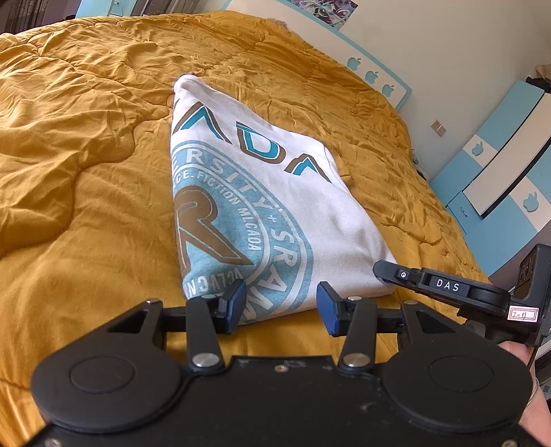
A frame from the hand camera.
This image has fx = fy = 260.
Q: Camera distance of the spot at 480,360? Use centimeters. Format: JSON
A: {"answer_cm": 4.7}
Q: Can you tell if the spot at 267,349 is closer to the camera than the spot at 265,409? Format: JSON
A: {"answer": false}
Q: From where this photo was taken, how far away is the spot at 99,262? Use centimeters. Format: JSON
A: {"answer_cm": 11.4}
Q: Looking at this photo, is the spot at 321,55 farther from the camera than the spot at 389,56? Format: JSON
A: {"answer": false}
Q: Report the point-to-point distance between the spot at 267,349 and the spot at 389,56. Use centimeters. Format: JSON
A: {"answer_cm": 211.9}
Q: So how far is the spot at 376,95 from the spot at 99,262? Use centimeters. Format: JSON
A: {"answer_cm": 186.5}
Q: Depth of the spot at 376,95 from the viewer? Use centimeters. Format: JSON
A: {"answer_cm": 155.4}
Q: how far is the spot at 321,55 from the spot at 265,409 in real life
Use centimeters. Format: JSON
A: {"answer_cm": 171.1}
